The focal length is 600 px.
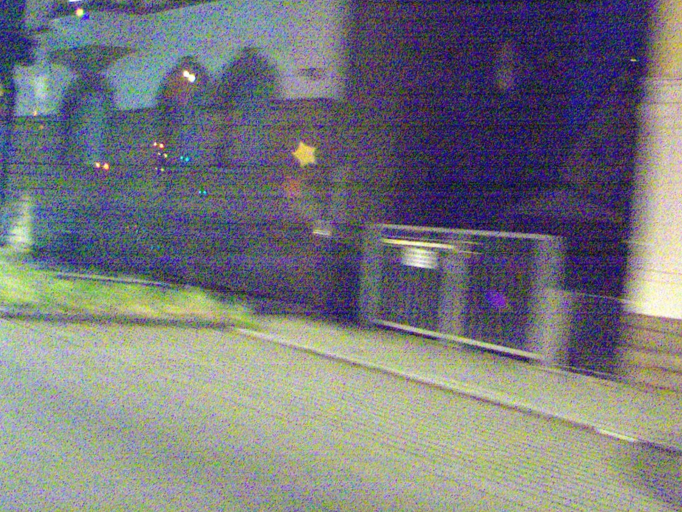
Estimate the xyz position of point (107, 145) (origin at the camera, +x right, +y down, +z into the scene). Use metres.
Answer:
(-4.83, -2.20, 12.63)

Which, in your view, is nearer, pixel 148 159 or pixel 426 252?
pixel 426 252

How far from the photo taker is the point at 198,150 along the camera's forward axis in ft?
37.2

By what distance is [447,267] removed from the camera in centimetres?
834

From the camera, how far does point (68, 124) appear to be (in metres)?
13.6

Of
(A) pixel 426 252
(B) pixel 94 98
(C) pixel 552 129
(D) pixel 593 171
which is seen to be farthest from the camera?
(D) pixel 593 171

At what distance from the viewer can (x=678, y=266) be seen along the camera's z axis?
6.65 m

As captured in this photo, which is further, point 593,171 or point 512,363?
point 593,171

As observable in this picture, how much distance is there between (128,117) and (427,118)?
241 inches

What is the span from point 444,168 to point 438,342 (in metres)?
5.93

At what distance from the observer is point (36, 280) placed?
8796 millimetres

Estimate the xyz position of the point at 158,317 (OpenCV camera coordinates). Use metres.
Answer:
(-2.34, 0.76, 7.88)

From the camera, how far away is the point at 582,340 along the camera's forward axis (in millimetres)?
8736

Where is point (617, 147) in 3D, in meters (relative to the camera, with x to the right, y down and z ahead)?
(14.14, -5.33, 29.76)

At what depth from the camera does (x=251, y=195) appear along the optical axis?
33.9 ft

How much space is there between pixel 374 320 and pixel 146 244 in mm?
5178

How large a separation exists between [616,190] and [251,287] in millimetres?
25365

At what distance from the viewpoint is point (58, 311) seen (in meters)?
7.64

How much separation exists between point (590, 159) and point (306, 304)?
26.7m

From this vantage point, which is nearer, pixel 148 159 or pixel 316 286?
pixel 316 286

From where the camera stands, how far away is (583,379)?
710 centimetres

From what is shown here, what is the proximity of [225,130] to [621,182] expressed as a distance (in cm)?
2447

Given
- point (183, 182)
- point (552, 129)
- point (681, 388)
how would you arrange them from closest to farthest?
point (681, 388), point (183, 182), point (552, 129)
